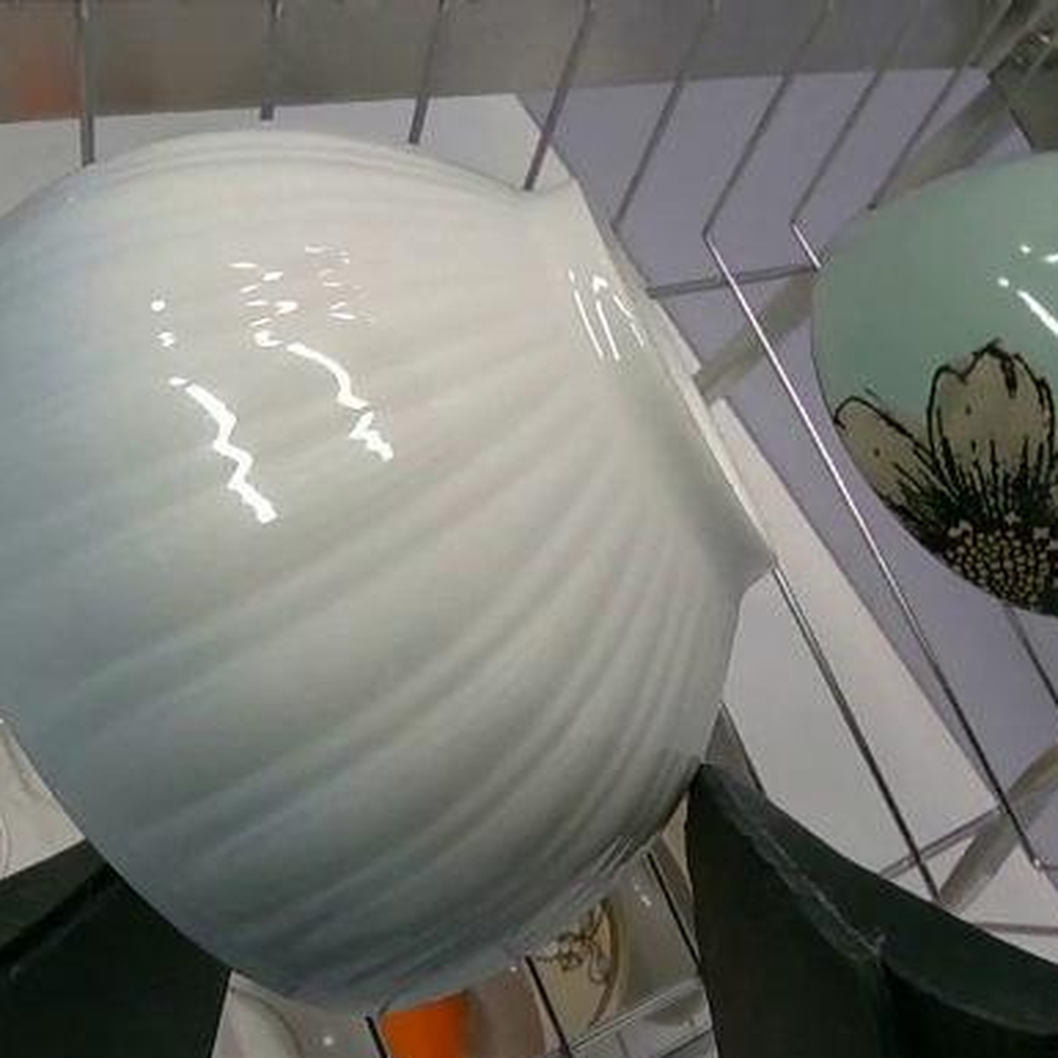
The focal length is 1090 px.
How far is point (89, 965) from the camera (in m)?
0.095
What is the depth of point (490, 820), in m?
0.103
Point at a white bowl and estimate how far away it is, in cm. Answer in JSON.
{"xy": [317, 523], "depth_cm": 9.1}
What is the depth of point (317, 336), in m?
0.092
